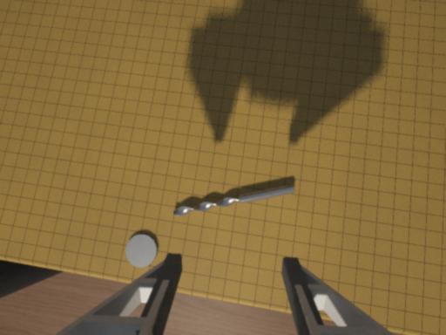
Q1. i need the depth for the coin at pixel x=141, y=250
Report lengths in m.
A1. It's 0.13 m away.

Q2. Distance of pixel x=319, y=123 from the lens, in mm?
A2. Pixel x=319, y=123 sits about 140 mm away.

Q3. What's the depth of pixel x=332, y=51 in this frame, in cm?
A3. It's about 15 cm away.

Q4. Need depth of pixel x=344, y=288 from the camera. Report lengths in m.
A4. Its depth is about 0.13 m.

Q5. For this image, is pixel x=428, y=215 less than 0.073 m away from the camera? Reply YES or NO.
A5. NO

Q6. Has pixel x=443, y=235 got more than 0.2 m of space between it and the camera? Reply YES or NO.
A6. NO

